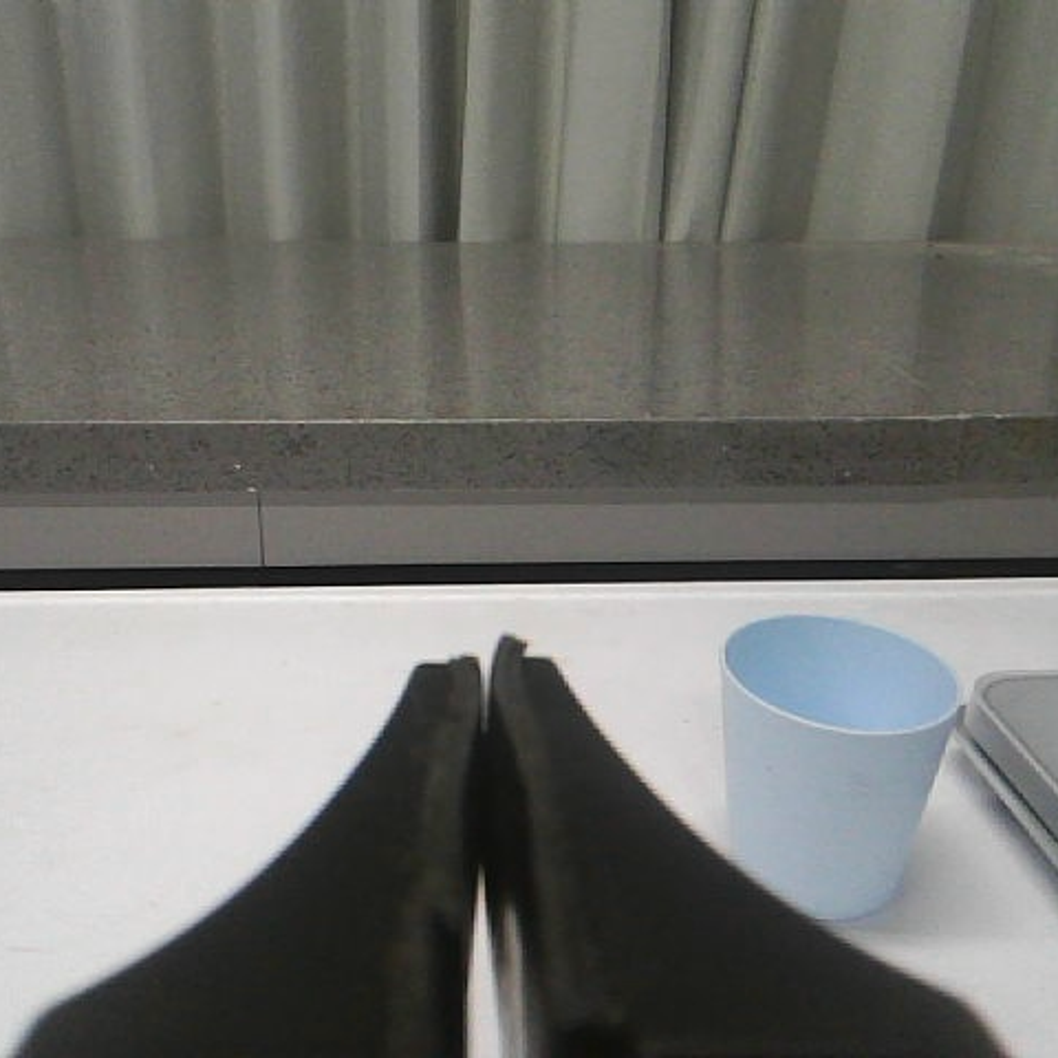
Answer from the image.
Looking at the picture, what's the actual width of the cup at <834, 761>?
approx. 67 millimetres

